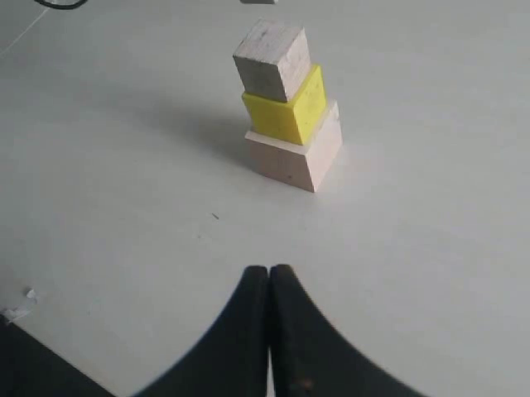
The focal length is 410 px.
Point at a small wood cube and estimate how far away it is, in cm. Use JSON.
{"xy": [273, 62], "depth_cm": 35.2}
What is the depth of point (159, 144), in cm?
59.8
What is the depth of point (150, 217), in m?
0.53
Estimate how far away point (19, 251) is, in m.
0.55
